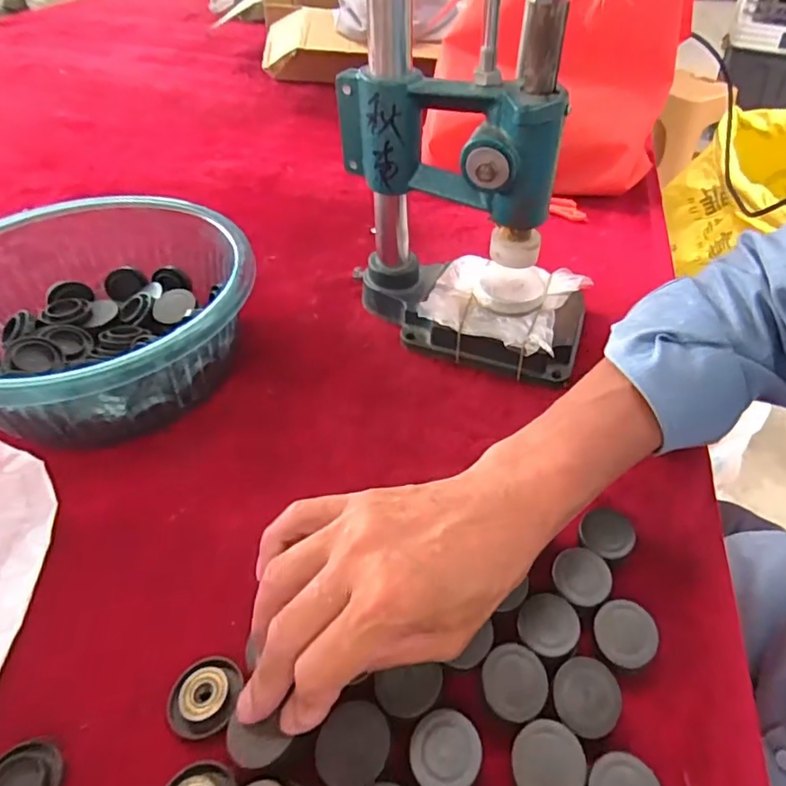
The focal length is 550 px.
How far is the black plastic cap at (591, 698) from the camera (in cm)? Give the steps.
Edges: (587, 656), (587, 740)
Actual size ~ 4.2 cm
Apparent size = 740 - 656 = 84 px
Depth = focal length * actual size / apparent size = 550 * 4.2 / 84 = 27.5 cm
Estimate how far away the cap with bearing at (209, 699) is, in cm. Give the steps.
Edges: (204, 659), (204, 739)
Actual size ~ 3.9 cm
Apparent size = 739 - 659 = 80 px
Depth = focal length * actual size / apparent size = 550 * 3.9 / 80 = 26.8 cm
